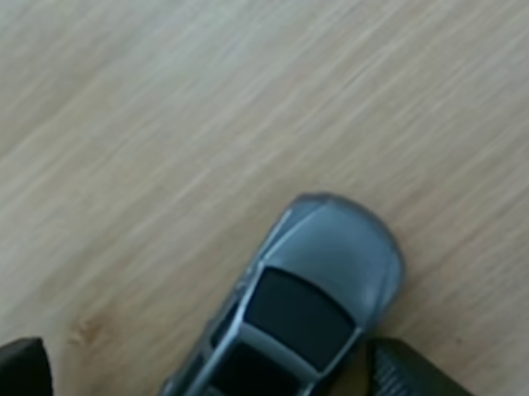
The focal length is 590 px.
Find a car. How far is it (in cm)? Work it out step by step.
Pixel: (320, 282)
Endpoints: (213, 318), (323, 394)
Apparent span = sqrt((323 - 213)**2 + (394 - 318)**2) = 134 px
Real span ~ 2.3 cm
Distance = focal length * real span / apparent span = 590 * 2.3 / 134 = 10.1 cm
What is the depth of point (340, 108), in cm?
10.5
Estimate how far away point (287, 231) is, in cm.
10.2
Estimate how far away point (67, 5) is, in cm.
10.6
